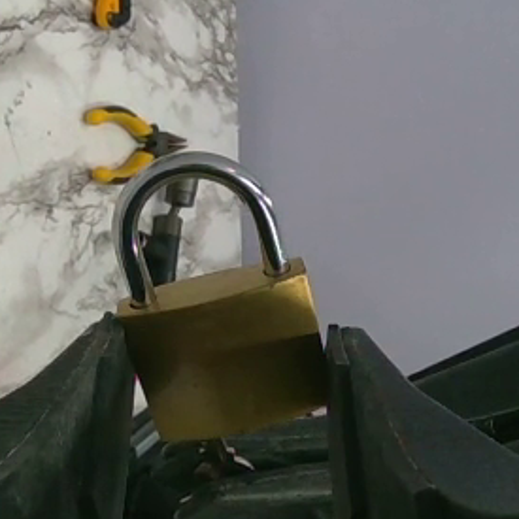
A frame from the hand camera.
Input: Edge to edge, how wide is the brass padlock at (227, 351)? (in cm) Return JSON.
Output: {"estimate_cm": 3.6}
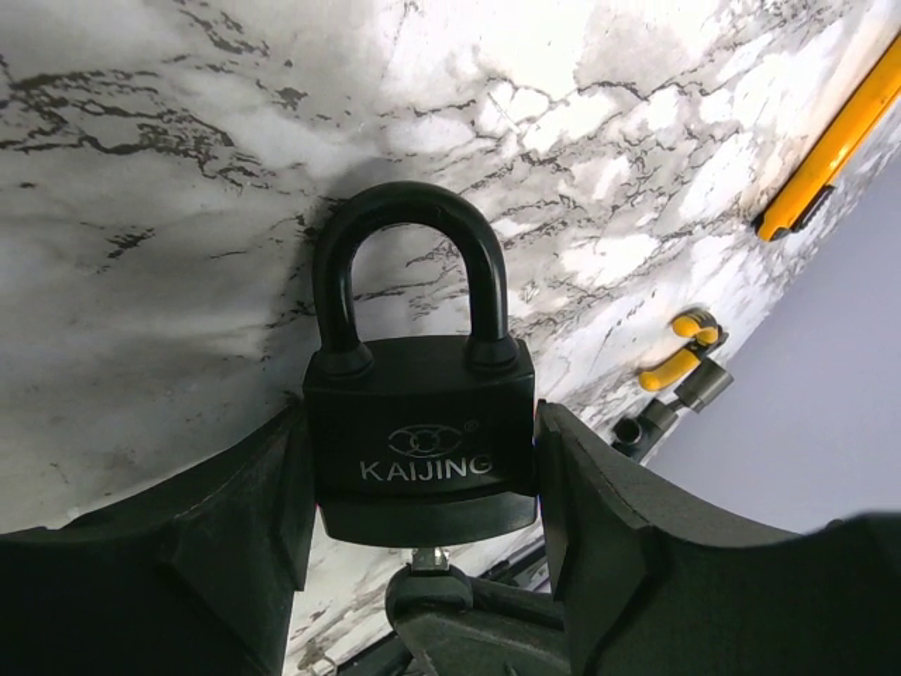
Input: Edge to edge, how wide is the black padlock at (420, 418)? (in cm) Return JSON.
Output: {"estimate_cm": 5.0}
